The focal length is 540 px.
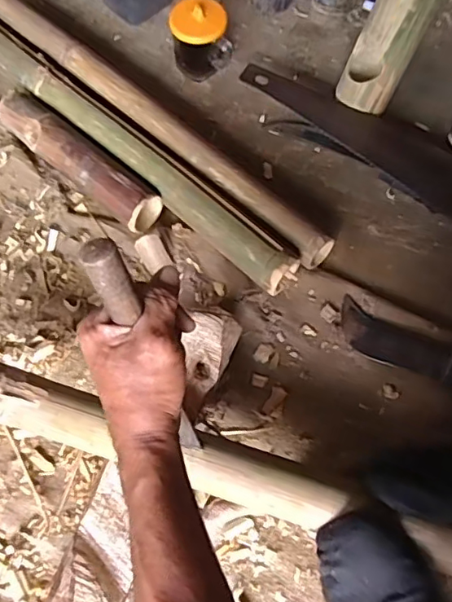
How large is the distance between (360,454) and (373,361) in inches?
4.18

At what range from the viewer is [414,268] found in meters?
0.689

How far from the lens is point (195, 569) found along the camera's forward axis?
0.322 m

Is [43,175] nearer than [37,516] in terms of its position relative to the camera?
No

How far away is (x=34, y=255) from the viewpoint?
2.222 feet

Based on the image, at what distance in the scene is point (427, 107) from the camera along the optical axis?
31.85 inches

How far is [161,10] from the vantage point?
32.84 inches

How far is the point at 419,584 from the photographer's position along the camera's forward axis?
473 millimetres

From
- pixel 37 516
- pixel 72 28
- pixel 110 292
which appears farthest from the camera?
pixel 72 28

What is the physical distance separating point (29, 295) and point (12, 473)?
0.689 feet

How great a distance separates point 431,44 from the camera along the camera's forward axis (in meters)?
0.837

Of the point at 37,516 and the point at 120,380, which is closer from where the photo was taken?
the point at 120,380

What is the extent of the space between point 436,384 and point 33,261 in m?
0.500

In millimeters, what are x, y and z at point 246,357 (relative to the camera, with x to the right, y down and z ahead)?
(23, 65, 634)

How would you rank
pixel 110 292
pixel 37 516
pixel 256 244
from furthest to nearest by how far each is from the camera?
pixel 256 244
pixel 37 516
pixel 110 292

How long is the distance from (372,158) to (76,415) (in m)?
0.481

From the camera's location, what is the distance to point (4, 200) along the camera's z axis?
2.321 ft

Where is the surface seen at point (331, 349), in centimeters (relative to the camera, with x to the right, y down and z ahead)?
(12.2, 5.6, 64.1)

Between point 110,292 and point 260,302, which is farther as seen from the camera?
point 260,302

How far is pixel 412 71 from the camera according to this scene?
2.703 ft

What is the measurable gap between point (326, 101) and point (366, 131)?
73 mm

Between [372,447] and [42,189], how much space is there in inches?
20.36

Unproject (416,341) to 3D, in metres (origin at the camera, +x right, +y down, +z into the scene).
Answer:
(0.218, 0.046, 0.637)
